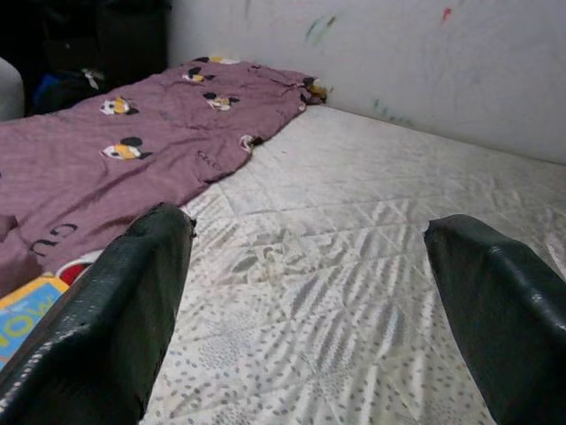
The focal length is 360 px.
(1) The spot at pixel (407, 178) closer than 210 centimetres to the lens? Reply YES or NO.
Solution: YES
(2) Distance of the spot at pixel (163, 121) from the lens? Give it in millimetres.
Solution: 1087 millimetres or so.
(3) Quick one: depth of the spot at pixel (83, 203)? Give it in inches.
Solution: It's roughly 28.1 inches from the lens.
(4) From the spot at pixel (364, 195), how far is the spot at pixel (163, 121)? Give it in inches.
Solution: Around 25.0 inches.
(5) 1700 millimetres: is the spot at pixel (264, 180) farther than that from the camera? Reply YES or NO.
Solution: NO
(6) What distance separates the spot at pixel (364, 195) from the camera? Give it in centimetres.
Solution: Somewhere near 90.8 centimetres.
